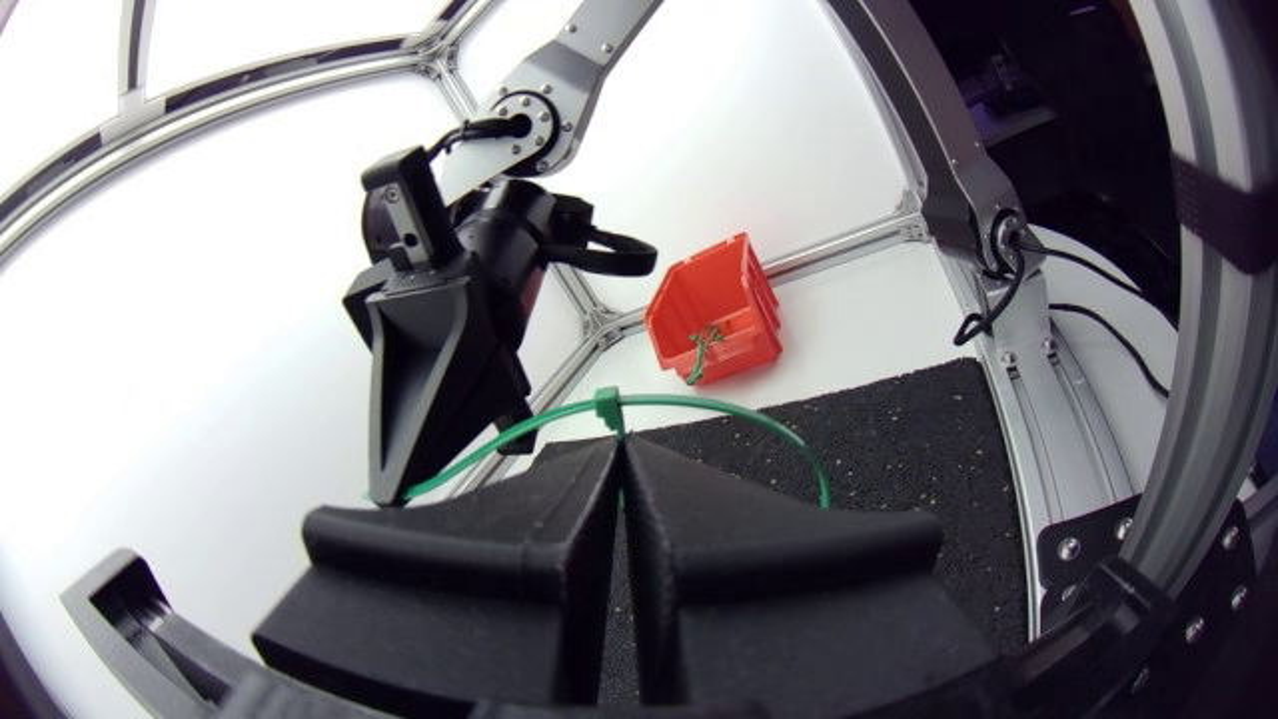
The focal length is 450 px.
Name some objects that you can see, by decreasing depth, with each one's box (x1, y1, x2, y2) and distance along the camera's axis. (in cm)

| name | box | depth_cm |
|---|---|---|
| red plastic bin | [645, 234, 783, 383] | 72.3 |
| black foam mat | [599, 360, 1026, 703] | 29.2 |

